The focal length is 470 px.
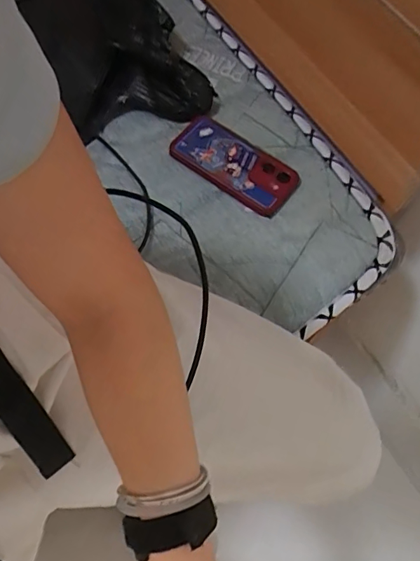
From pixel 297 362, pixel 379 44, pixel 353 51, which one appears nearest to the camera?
pixel 297 362

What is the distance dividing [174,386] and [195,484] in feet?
0.20

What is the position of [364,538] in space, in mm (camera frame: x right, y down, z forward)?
(264, 440, 787)

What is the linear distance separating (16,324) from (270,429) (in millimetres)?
251

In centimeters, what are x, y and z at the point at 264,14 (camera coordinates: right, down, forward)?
(7.4, -35.9, 66.1)

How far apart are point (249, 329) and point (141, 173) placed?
0.25 metres

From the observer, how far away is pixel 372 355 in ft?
3.11

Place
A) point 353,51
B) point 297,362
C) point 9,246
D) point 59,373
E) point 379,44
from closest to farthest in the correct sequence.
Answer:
point 9,246
point 59,373
point 297,362
point 379,44
point 353,51

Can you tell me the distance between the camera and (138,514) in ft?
0.93

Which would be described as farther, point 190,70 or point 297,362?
point 190,70

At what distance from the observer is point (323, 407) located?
1.503 feet

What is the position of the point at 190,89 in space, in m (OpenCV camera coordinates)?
(-0.027, -0.256, 0.649)

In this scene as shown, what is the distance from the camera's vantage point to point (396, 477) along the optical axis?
843 millimetres

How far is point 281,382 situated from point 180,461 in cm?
19.7

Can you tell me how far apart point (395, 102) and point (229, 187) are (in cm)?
24.9

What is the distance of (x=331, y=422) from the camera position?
45.3cm

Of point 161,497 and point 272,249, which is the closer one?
point 161,497

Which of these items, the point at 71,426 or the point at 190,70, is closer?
the point at 71,426

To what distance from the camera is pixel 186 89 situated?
2.132 feet

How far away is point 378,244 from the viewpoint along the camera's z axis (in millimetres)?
597

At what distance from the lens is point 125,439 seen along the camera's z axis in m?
0.29

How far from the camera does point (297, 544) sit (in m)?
0.76

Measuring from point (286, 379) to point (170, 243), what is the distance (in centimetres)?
22.4
